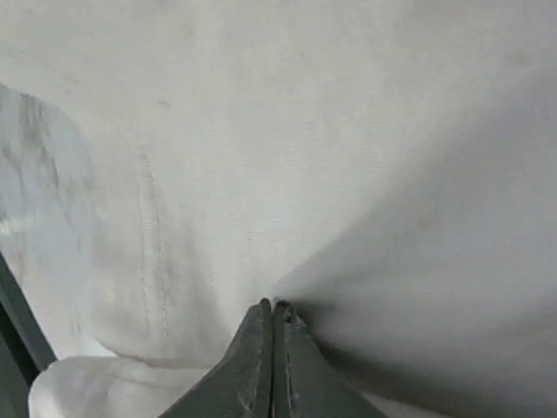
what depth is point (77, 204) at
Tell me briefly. Looks like 0.211 metres.
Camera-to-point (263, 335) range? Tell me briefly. Roughly 0.122 metres from the viewpoint.
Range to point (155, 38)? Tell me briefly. The depth is 0.149 metres.
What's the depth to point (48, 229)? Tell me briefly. It's about 0.230 metres away.
